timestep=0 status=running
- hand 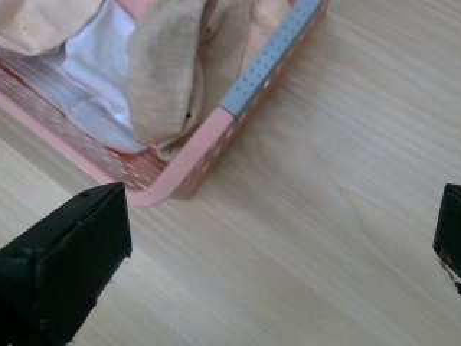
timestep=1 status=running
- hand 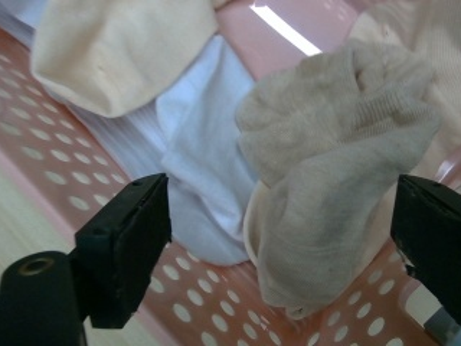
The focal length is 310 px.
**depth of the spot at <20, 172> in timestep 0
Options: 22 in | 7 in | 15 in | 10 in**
10 in

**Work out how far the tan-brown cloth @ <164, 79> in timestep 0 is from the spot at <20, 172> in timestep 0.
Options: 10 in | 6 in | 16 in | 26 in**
6 in

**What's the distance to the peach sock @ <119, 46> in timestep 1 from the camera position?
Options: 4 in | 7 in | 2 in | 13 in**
7 in

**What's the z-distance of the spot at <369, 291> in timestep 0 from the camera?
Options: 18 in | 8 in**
8 in

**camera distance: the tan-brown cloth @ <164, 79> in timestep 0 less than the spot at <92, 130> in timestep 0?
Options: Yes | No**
Yes

